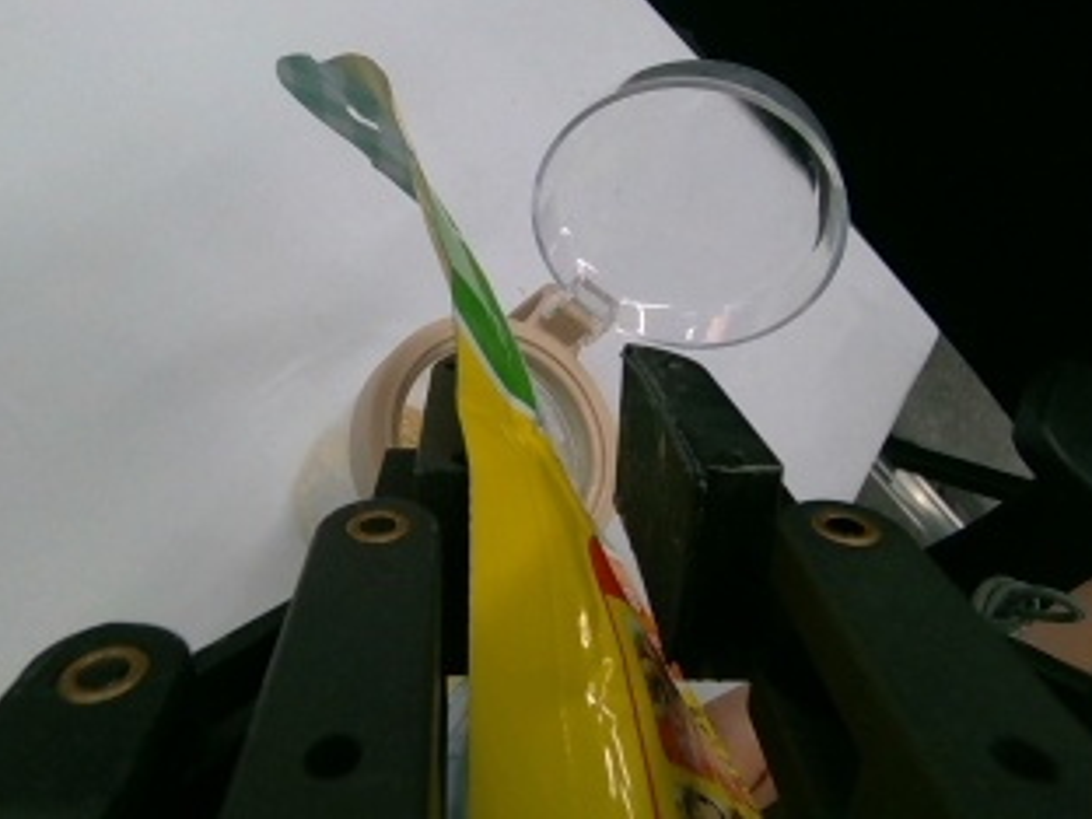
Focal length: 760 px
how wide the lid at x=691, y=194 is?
About 7.9 cm.

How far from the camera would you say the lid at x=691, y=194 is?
About 19.6 cm.

